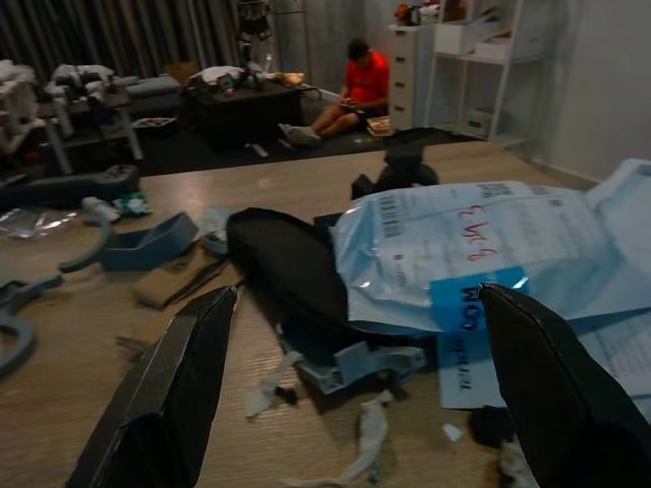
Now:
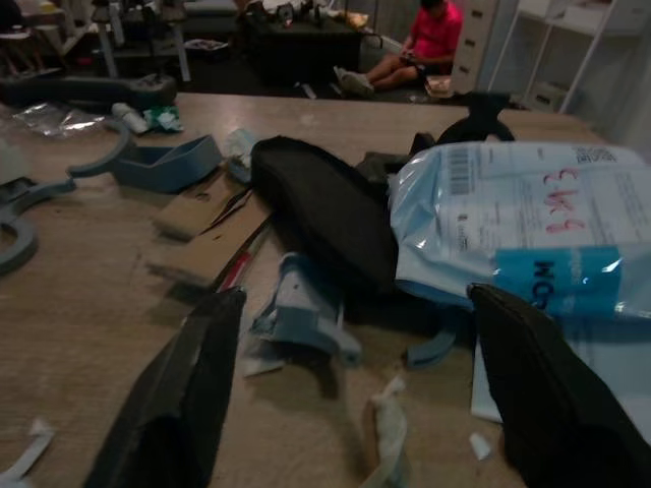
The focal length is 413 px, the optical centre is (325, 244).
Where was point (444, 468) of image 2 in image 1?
[425, 456]
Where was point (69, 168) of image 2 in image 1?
[59, 265]
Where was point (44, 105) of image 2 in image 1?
[16, 210]
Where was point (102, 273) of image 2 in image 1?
[104, 354]
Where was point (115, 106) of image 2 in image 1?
[85, 200]
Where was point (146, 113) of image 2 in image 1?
[116, 202]
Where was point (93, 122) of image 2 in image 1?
[67, 219]
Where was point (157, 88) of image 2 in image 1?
[122, 179]
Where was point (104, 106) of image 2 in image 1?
[73, 202]
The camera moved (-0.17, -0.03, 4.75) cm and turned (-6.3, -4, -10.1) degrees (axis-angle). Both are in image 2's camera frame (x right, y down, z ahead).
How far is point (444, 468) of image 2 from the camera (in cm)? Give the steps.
In image 1: (425, 456)
Lens distortion: small
With the camera's turn undone = (425, 456) rotated by (6.3, 4, 10.1) degrees = (416, 420)
Parallax in y = 420 - 468 = -48 px
Pixels from centre = 420 - 244 = 176 px
Depth = (focal length * move down - pixels from centre * move ahead) / parallax = (413 * (-0.03) - 176 * 4.75) / (-48) = (-12.39 - 836) / (-48) = -848.39 / (-48) = 17.7 cm
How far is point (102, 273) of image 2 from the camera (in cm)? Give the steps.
In image 1: (104, 354)
Lens distortion: small
With the camera's turn undone = (104, 354) rotated by (6.3, 4, 10.1) degrees = (132, 268)
Parallax in x = 132 - 102 = 30 px
Pixels from centre = 132 - 325 = -193 px
Depth = (focal length * move right - pixels from centre * move ahead) / parallax = (413 * (-0.17) - (-193) * 4.75) / 30 = (-70.21 - (-916.75)) / 30 = 846.54 / 30 = 28.2 cm
